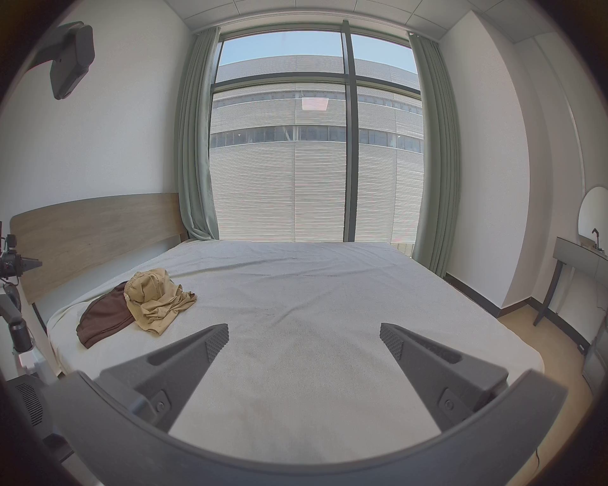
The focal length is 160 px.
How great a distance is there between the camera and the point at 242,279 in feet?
2.486

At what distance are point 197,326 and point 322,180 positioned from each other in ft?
4.830

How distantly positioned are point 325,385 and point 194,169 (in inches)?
69.08

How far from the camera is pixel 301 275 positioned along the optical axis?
0.822m

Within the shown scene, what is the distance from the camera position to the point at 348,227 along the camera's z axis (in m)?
1.499

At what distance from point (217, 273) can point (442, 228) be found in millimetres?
1929

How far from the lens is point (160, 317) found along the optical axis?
0.421m

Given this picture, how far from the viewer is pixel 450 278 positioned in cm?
138.6

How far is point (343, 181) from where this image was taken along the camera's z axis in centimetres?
151.4

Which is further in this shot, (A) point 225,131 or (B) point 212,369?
(A) point 225,131

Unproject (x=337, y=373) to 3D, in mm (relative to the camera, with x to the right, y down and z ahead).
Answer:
(77, 303, 313)

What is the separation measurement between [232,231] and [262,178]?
0.609 metres

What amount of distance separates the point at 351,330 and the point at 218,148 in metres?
1.828

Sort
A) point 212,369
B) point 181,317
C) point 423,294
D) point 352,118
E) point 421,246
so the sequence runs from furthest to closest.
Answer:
1. point 421,246
2. point 352,118
3. point 423,294
4. point 181,317
5. point 212,369

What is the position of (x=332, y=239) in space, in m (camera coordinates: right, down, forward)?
(0.280, -0.033, 1.644)

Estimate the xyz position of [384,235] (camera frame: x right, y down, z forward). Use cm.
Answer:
(79.5, -7.0, 153.3)

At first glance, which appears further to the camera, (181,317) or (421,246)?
(421,246)

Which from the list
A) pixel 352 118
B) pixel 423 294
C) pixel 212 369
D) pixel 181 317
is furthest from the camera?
pixel 352 118

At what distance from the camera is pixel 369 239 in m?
1.541

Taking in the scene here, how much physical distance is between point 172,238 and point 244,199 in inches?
30.70

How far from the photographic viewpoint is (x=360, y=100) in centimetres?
124.0

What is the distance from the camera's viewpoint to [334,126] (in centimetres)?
137.4
